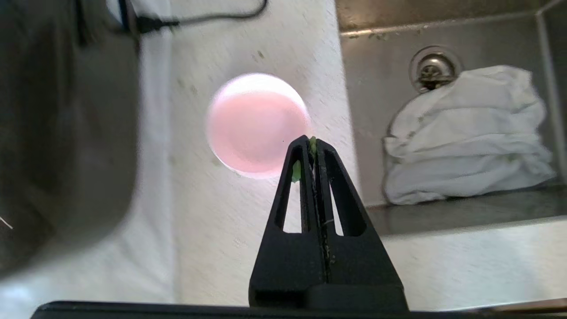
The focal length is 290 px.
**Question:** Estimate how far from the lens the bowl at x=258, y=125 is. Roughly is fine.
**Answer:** About 15 inches.

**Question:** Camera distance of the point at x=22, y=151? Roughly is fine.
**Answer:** About 7 inches.

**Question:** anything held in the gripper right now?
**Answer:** No object, just some green bits stuck to the fingers

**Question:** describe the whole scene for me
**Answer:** The view looks down past a black gripper at a light, speckled countertop with a round pink bowl on it. On the right is a metal sink with a drain and a crumpled white cloth. A large dark object fills the left side, and a black cable runs along the top.

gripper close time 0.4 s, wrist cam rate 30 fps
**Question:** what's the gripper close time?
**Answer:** 0.4 s

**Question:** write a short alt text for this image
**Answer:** A black gripper points over a light countertop with a pink bowl, beside a metal sink with a white cloth in it.

